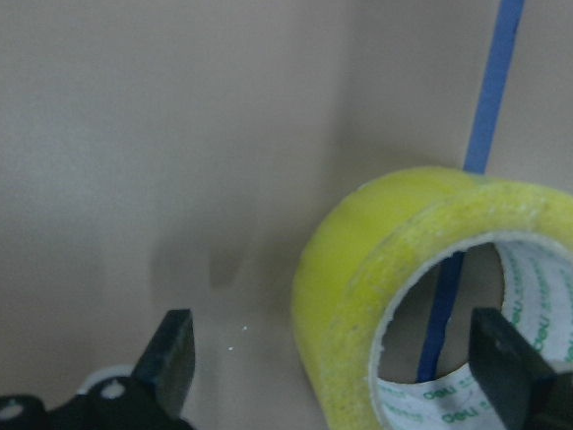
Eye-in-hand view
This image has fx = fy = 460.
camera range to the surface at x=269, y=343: 172 millimeters
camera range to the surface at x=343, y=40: 162 millimeters
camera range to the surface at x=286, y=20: 157 millimeters
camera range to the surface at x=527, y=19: 175 millimeters
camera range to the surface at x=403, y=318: 181 millimeters
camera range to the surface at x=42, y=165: 149 millimeters
